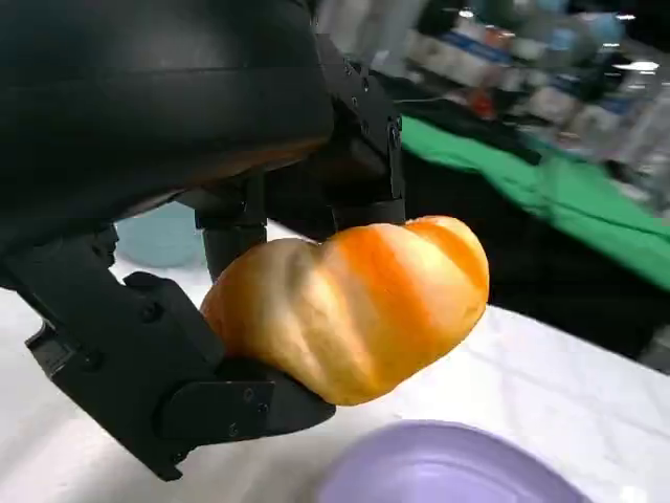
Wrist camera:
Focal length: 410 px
The desk at [586, 388] has a depth from the camera of thirty-nine centimetres.
The surface at [576, 458] has a depth from the camera of thirty centimetres.
The surface at [89, 435] has a depth from the camera of twenty centimetres.
The surface at [273, 447] has a depth from the camera of twenty-three centimetres.
The surface at [529, 357] has a depth from the camera of forty-one centimetres.
The surface at [526, 199] has a depth from the camera of sixty-two centimetres.
The distance between the lens and the surface at [154, 477] is nineteen centimetres.
